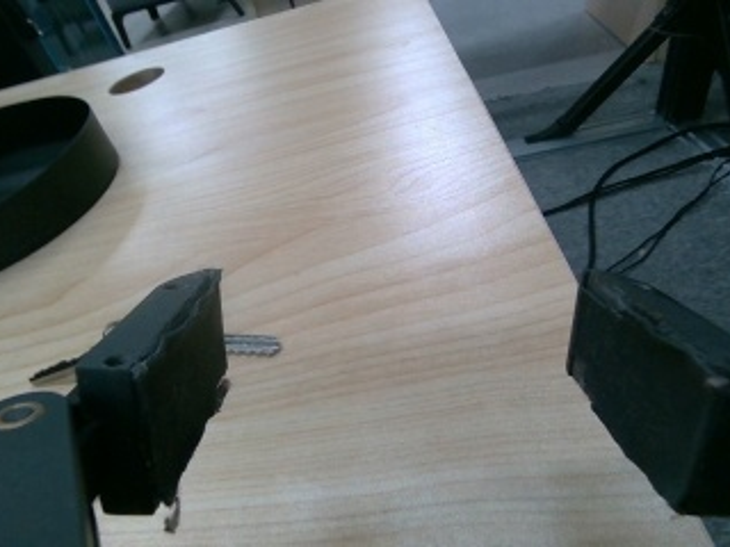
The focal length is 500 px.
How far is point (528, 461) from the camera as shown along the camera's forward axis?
126mm

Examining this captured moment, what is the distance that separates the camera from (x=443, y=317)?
0.165 metres

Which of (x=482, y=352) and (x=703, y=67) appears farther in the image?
(x=703, y=67)

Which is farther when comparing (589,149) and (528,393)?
(589,149)

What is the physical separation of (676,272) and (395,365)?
98.1 centimetres

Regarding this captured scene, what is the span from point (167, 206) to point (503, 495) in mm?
211

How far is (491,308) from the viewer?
0.536 feet

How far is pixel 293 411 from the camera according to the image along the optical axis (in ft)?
0.496

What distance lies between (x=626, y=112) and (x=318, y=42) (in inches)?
48.43

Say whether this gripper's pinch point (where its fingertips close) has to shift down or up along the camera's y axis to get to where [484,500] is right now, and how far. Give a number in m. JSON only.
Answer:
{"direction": "down", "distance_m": 0.047}

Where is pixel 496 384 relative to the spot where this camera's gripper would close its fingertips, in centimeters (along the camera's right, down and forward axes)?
(3.1, 2.3, 3.1)

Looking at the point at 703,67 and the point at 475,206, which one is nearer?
the point at 475,206

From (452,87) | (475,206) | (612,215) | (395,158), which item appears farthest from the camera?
(612,215)

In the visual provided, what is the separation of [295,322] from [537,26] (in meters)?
1.549

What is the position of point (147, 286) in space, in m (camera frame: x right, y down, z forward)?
(-0.094, 0.005, 0.211)

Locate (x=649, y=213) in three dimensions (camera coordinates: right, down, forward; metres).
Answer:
(0.607, -0.129, 1.065)

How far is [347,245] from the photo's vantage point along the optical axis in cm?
20.1

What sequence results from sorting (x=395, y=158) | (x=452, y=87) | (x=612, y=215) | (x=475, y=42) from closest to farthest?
1. (x=395, y=158)
2. (x=452, y=87)
3. (x=612, y=215)
4. (x=475, y=42)

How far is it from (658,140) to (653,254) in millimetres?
410

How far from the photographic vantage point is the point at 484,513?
0.120 meters

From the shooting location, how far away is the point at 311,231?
0.213 meters

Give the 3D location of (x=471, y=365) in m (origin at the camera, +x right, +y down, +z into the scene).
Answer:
(0.032, 0.028, 0.149)

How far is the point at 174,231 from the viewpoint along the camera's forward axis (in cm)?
23.7

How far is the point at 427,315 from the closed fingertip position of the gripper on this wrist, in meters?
0.056

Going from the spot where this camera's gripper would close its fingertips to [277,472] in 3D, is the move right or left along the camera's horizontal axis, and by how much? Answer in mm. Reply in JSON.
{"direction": "left", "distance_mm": 32}

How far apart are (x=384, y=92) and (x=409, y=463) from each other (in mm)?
227

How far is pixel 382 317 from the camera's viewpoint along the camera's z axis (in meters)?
0.170
